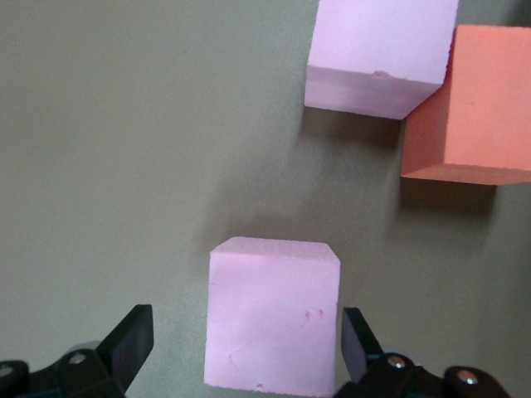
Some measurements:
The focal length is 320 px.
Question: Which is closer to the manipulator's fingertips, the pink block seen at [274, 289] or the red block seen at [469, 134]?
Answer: pink block

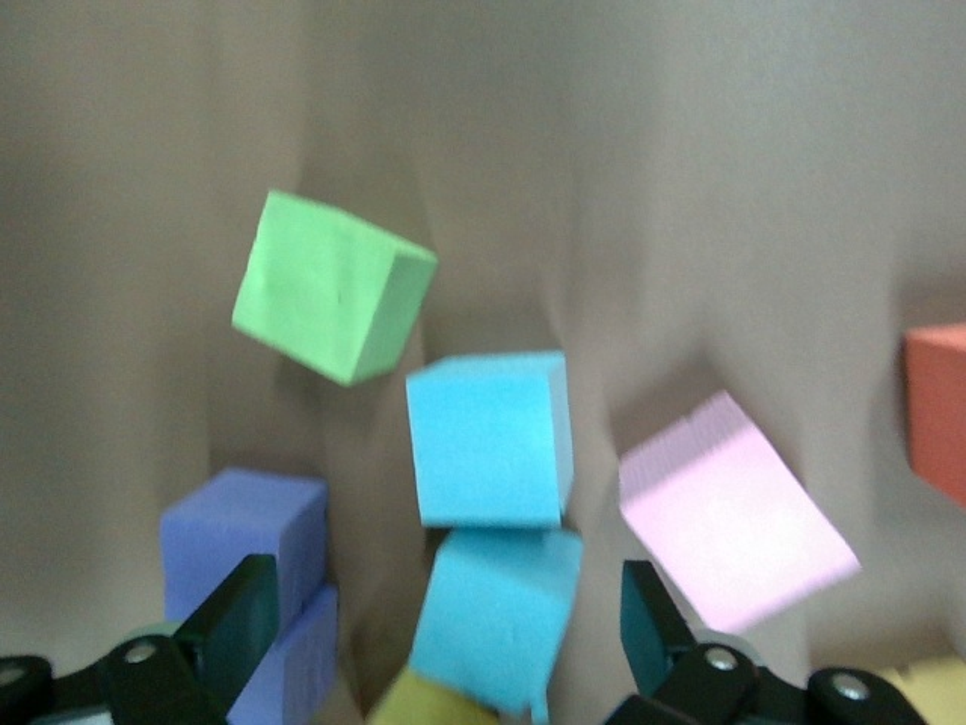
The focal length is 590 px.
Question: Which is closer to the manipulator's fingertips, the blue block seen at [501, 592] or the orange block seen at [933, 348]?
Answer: blue block

